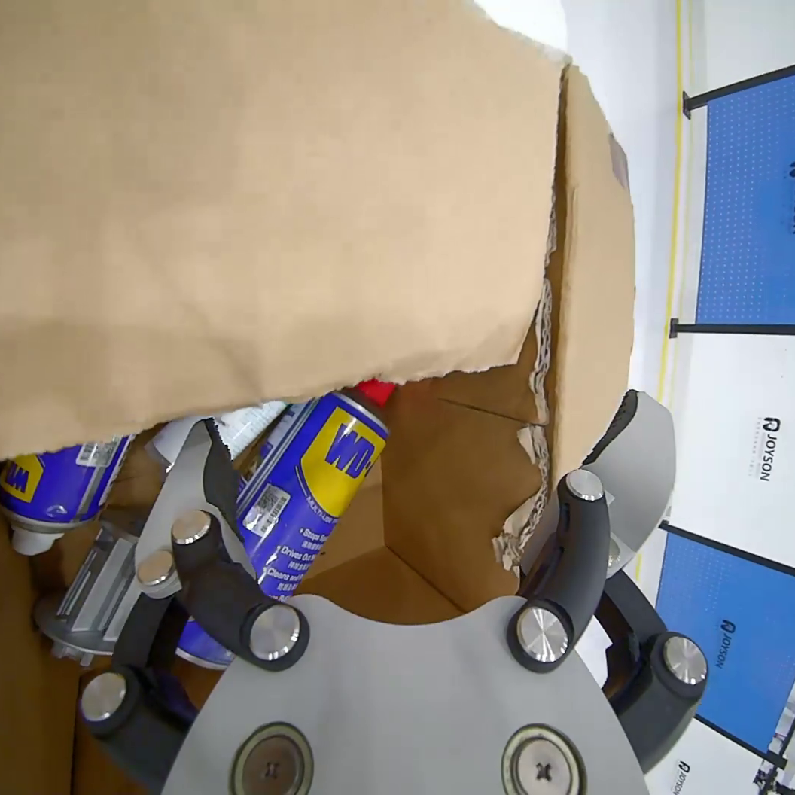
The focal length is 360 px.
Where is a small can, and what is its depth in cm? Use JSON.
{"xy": [320, 451], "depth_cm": 20.5}
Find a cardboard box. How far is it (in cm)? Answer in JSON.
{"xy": [217, 208], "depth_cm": 8.1}
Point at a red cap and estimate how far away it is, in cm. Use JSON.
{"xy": [377, 396], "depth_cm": 24.1}
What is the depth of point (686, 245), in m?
2.24
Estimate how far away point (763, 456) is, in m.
2.05
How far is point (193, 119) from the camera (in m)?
0.07
